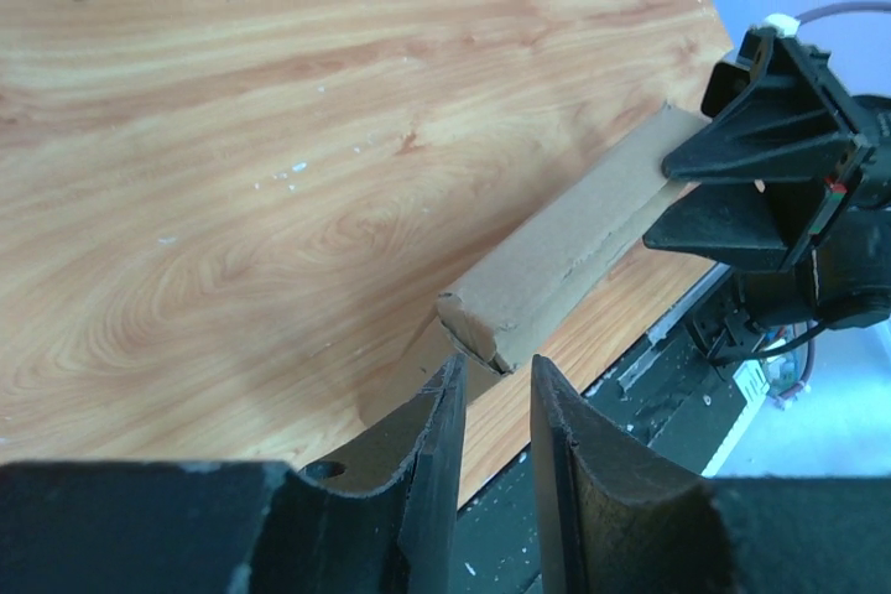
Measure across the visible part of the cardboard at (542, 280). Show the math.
True size ≈ 3.6 cm
Opposite edges: (507, 238), (570, 312)
Size in the image = √((570 - 507)² + (312 - 238)²) = 97 px
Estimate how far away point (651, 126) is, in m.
0.26
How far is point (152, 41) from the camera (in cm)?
26.6
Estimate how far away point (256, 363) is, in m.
0.26
